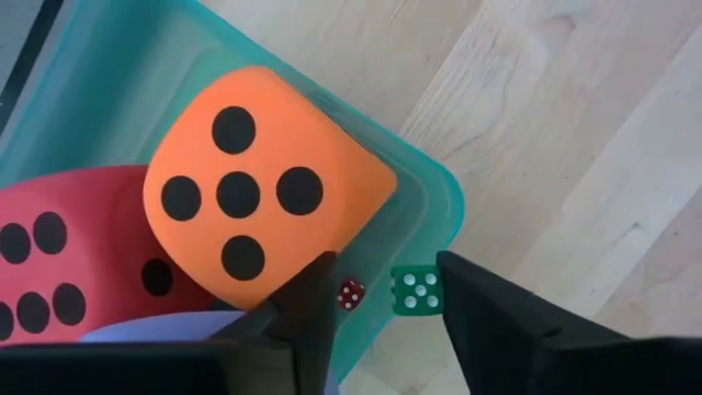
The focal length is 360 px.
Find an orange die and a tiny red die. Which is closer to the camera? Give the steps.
Orange die: at (258, 188), depth ≈ 12.4 cm
Tiny red die: at (351, 293), depth ≈ 20.0 cm
Comparison: 12.4 < 20.0
Closer to the camera: orange die
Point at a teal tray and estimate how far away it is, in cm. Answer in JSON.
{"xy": [431, 192], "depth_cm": 19.4}
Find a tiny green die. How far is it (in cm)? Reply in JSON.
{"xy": [417, 288], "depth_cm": 10.1}
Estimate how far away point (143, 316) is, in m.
0.136
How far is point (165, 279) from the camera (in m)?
0.148
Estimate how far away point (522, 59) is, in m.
0.183
